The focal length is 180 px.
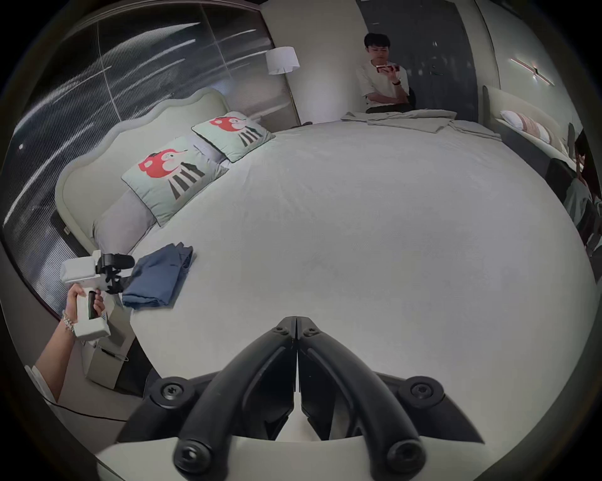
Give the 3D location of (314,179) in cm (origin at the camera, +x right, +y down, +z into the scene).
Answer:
(3.6, -16.0, 44.4)

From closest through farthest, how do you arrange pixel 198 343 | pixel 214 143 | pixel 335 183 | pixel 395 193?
pixel 198 343
pixel 395 193
pixel 335 183
pixel 214 143

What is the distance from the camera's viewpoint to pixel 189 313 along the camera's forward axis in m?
0.26

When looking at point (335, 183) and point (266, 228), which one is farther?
point (335, 183)

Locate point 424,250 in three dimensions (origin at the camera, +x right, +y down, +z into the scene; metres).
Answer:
(0.176, 0.013, 0.215)

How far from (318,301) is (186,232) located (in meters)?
0.47

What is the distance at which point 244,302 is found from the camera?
0.815 feet

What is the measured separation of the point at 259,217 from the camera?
39.5 centimetres

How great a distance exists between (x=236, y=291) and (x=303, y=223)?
17.0 cm

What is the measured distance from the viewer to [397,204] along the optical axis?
29.4 cm

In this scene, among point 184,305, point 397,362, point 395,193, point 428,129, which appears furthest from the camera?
point 428,129

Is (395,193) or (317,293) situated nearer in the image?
(317,293)

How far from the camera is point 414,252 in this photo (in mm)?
219

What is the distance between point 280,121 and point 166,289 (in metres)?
2.40

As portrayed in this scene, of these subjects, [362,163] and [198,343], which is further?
[362,163]

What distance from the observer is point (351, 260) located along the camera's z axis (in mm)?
245

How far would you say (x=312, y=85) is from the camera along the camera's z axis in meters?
1.92

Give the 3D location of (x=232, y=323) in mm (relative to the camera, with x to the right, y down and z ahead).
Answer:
(-98, 117, 227)

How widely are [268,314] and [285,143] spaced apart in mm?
893

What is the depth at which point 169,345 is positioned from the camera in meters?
0.22

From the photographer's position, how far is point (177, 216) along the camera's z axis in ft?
1.98

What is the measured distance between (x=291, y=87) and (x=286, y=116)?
1.946 ft

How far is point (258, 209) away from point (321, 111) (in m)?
2.60
